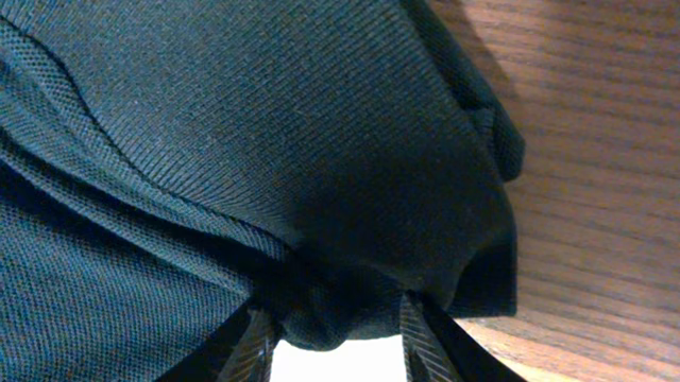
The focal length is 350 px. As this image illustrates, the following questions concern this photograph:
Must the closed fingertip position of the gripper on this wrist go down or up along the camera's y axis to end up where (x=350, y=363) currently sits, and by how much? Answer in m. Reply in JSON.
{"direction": "down", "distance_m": 0.021}

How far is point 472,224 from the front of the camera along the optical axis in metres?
0.08

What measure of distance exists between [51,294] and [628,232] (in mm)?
158

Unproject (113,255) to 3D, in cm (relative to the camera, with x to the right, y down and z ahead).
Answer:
(-6.5, 1.9, 9.9)

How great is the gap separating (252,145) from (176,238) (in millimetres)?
36

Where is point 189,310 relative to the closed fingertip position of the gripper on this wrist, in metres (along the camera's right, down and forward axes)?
(-0.043, 0.000, 0.005)

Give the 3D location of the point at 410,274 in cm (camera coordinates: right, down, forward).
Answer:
(1.9, 2.2, 8.8)

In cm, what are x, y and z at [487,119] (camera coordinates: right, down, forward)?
(3.4, -1.6, 7.8)

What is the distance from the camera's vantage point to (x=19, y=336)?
0.10 m

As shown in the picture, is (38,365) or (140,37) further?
(38,365)

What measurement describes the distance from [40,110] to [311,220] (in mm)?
78

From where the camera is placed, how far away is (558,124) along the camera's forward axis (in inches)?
3.26

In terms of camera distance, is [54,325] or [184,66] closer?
[184,66]

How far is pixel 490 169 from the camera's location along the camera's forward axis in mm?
79

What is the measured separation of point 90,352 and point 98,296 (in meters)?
0.02

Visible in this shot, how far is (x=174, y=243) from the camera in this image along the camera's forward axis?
3.73 inches

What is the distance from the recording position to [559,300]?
9.2cm

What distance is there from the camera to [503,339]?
98 mm

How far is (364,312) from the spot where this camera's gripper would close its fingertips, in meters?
0.008

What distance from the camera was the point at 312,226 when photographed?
88mm

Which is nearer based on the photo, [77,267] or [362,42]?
[362,42]

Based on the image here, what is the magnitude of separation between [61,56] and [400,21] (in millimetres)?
83

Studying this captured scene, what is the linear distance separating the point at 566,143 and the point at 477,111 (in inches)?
1.01

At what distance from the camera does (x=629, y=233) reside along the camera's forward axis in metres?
0.09

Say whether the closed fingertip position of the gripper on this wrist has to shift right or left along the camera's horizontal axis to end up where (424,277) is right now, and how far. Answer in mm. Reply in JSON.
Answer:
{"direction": "right", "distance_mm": 22}
